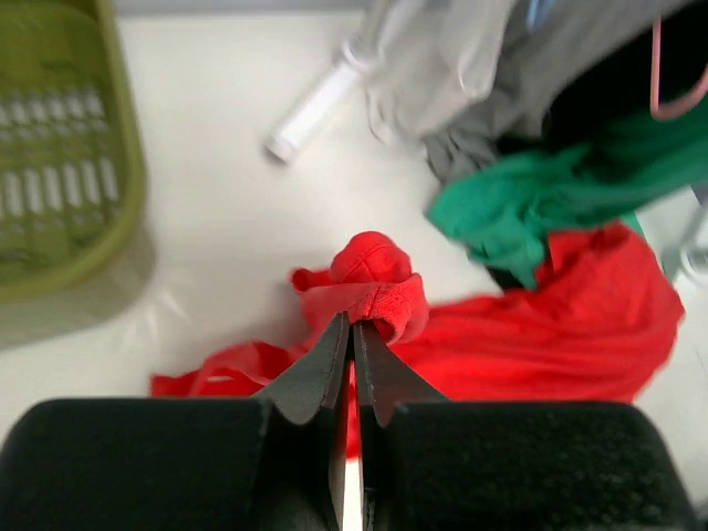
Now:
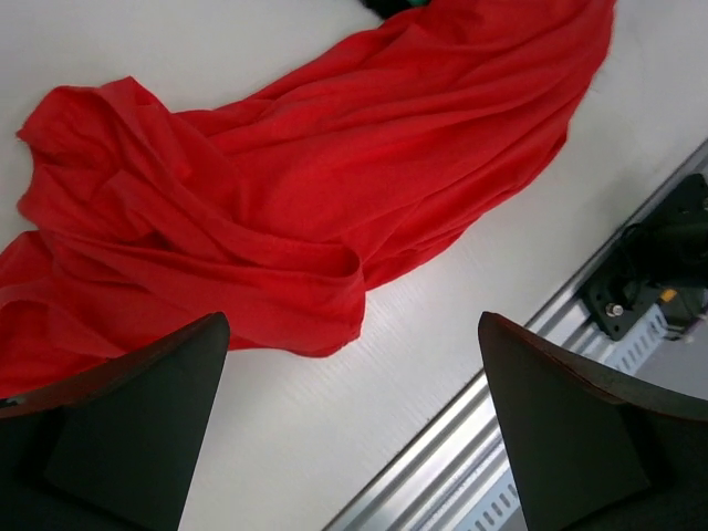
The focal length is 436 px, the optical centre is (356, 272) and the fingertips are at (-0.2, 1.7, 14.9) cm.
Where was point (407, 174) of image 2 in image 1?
[498, 393]
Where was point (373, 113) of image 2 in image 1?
[484, 346]
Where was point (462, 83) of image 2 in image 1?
[552, 347]
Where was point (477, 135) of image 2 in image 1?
[555, 385]
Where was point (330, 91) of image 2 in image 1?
[459, 325]
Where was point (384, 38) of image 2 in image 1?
[501, 303]
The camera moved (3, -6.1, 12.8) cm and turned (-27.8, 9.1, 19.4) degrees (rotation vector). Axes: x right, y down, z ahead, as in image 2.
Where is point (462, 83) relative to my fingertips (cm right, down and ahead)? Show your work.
In image 1: (552, 347)
Lens distortion: small
With the camera's turn undone = (552, 347) rotated by (27.8, -9.1, -19.4) degrees = (461, 75)
Parallax in y = 75 - 83 = -8 px, too small to triangulate
Depth by eye ~ 31.6 cm
Right of the camera ~ 7.8 cm
Down from the camera ~ -13.8 cm
Offset = (right, down, depth) - fingertips = (7.8, -13.8, 31.6) - (-0.2, 1.7, 14.9) = (8.0, -15.5, 16.7) cm
Would closing now pinch that exact spot? no
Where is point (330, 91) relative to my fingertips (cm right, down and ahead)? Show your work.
In image 1: (459, 325)
Lens distortion: small
With the camera's turn undone = (459, 325) rotated by (27.8, -9.1, -19.4) degrees = (368, 82)
Parallax in x = 368 - 330 = 38 px
Pixels from centre = 368 - 356 = 12 px
Depth = (focal length * move right - pixels from centre * move ahead) / parallax = (436 * 3 - 12 * 12.8) / 38 = (1308 - 153.6) / 38 = 1154.4 / 38 = 30.4 cm
Right of the camera ~ -1.9 cm
Down from the camera ~ -12.8 cm
Offset = (right, down, depth) - fingertips = (-1.9, -12.8, 30.4) - (-0.2, 1.7, 14.9) = (-1.7, -14.5, 15.5) cm
Would closing now pinch that exact spot? no
